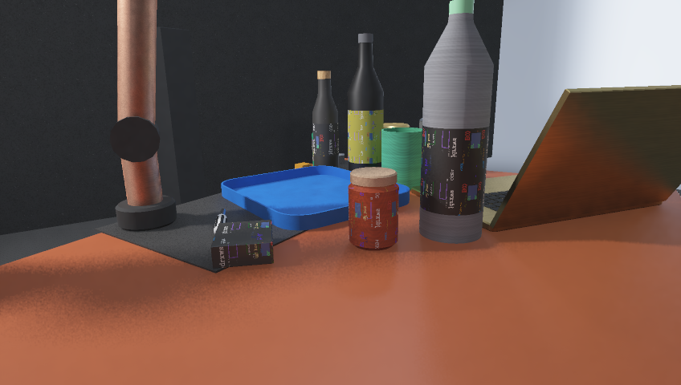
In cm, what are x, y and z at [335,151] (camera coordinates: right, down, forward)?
(-1.2, -9.6, 100.9)

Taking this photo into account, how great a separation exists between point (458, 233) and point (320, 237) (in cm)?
19.2

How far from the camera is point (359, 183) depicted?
548 millimetres

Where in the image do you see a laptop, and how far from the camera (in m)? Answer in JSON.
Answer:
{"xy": [593, 159], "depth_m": 0.580}

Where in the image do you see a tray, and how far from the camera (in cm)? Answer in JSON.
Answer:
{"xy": [298, 196], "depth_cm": 80.8}

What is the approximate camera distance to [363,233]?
1.833 feet

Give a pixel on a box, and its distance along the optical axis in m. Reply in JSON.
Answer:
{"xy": [242, 244], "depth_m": 0.516}

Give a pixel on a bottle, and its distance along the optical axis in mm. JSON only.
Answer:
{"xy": [455, 131], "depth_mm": 548}

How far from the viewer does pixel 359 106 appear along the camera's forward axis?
88.4 centimetres

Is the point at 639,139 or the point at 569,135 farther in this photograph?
the point at 639,139

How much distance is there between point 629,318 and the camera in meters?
0.403

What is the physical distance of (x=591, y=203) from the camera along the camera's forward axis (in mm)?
662

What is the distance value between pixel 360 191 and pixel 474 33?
242mm

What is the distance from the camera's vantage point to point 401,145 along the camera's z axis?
32.58 inches

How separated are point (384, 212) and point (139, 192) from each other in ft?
1.215

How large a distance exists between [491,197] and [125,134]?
590mm

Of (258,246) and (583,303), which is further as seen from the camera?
(258,246)

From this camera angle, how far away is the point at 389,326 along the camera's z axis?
0.396 m

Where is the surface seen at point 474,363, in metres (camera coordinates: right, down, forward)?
(0.106, 0.136, 0.343)

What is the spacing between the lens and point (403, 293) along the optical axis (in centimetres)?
45.6

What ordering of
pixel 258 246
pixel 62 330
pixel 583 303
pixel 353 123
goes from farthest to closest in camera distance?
1. pixel 353 123
2. pixel 258 246
3. pixel 583 303
4. pixel 62 330
